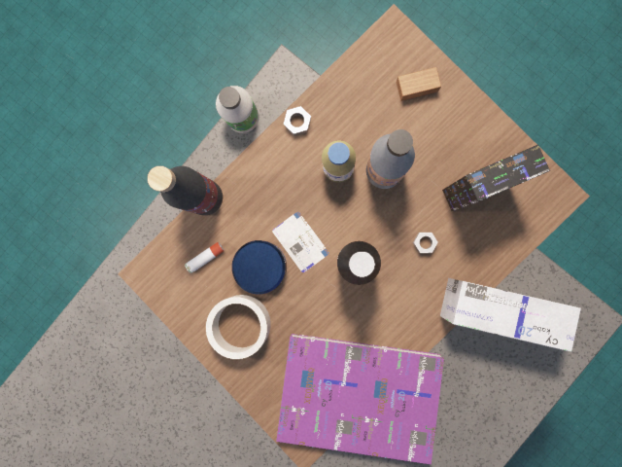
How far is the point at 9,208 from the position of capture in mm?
1738

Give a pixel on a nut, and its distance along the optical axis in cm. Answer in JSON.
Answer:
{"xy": [431, 239], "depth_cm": 87.3}

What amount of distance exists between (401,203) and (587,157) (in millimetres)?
1036

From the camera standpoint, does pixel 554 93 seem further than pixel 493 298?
Yes

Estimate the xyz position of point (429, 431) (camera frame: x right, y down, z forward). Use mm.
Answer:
(182, 304, 853)

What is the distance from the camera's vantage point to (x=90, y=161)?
173.0 cm

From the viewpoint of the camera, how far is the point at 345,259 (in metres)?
0.729

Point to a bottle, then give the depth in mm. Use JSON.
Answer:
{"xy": [187, 189], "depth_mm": 740}

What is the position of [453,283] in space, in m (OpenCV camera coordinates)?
(0.216, 0.076, 0.841)

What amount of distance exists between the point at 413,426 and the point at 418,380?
70 millimetres

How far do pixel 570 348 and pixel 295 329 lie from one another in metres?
0.405

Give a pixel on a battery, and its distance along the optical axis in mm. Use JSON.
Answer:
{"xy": [204, 257], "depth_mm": 889}

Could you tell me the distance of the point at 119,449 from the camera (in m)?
0.904

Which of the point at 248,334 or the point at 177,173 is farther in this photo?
the point at 248,334

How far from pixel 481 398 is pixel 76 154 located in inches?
55.68

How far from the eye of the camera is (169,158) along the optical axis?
5.638 feet

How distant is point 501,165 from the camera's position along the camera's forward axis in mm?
721

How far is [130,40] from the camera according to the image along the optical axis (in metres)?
1.738

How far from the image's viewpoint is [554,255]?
5.415 feet

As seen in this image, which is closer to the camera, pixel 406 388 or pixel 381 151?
pixel 381 151
